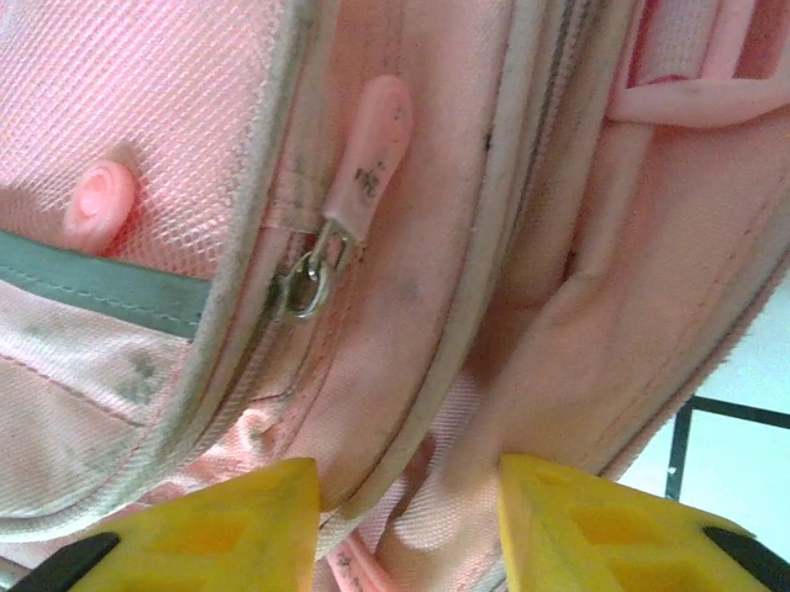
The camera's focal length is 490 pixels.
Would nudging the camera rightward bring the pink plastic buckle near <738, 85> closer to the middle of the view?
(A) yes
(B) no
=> (A)
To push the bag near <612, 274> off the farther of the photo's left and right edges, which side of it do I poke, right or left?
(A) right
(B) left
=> (A)
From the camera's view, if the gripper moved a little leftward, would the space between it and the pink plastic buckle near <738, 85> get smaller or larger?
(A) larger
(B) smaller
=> (A)
